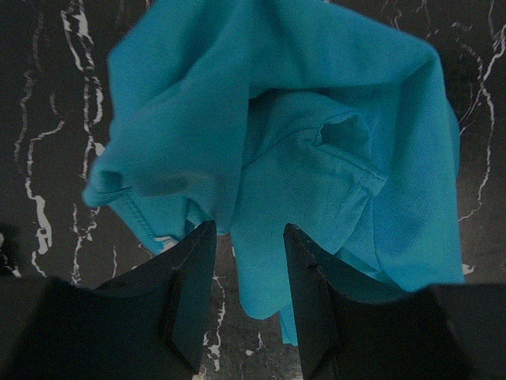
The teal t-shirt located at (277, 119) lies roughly 68 mm from the fingertips.
